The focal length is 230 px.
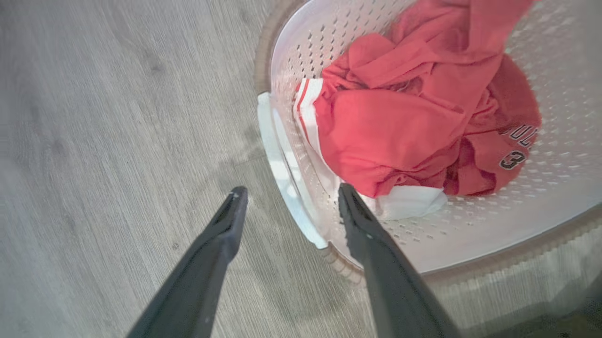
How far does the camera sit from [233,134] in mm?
331

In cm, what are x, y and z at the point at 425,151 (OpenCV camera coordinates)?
(12.9, -1.1, 23.6)

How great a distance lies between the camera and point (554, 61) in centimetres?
20.5

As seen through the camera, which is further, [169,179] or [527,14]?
[169,179]

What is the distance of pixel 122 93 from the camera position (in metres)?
0.33

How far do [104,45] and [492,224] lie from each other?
1.750 feet

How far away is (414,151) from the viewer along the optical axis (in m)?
0.24

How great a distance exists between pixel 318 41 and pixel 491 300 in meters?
0.44

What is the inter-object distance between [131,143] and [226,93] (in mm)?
163

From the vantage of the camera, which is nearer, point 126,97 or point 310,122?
point 310,122

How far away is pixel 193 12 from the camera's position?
1.044ft

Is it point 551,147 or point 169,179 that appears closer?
point 551,147

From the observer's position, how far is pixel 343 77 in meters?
0.25

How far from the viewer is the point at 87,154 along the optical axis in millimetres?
345

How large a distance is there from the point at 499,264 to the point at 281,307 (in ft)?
0.95

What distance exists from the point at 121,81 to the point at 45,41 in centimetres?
14.9

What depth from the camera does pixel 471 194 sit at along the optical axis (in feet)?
0.81

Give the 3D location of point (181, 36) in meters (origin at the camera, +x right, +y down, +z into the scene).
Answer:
(-0.167, -0.179, 0.322)

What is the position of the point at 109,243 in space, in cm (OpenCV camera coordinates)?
(-29.6, 12.8, 35.0)

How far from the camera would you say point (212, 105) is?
0.33m

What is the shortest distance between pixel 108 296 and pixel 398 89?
0.52 metres
